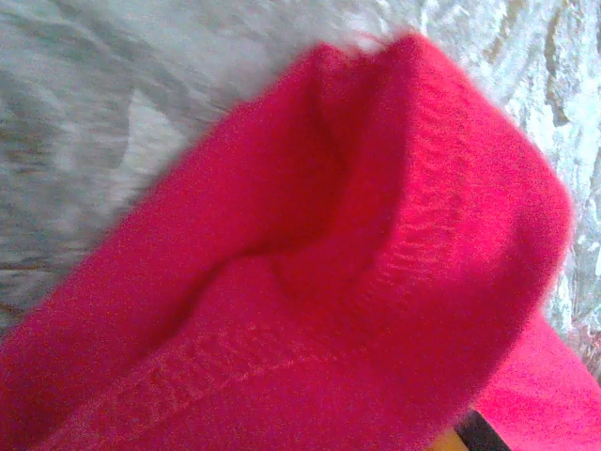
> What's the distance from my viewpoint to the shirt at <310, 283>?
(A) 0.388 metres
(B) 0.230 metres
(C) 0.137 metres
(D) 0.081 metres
(D) 0.081 metres
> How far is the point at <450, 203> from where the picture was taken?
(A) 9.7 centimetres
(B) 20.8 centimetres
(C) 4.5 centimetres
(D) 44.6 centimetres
(A) 9.7 centimetres
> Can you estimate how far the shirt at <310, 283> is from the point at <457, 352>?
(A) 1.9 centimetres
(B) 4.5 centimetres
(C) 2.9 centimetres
(B) 4.5 centimetres
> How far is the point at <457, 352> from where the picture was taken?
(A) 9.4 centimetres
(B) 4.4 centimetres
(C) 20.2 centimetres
(A) 9.4 centimetres
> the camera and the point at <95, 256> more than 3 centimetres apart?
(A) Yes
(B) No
(A) Yes
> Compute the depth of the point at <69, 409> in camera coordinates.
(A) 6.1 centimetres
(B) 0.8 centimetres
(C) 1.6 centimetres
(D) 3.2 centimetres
(A) 6.1 centimetres
